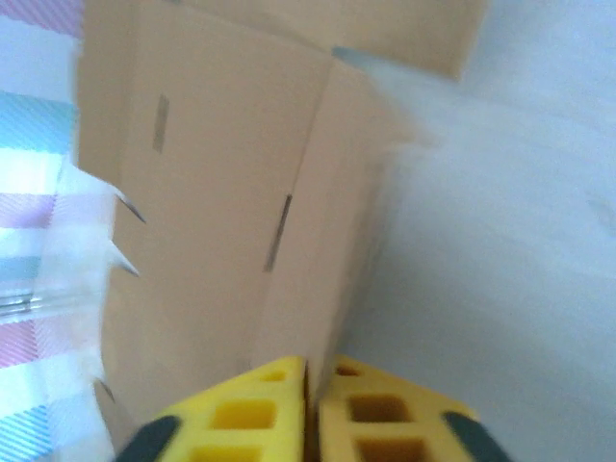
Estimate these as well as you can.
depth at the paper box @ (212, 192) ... 22 cm
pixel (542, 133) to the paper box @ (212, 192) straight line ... 16 cm
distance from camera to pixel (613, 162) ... 9 cm
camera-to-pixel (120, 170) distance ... 31 cm
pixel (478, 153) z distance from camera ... 11 cm
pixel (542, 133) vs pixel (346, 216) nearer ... Pixel (542, 133)
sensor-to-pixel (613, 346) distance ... 9 cm
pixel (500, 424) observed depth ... 11 cm
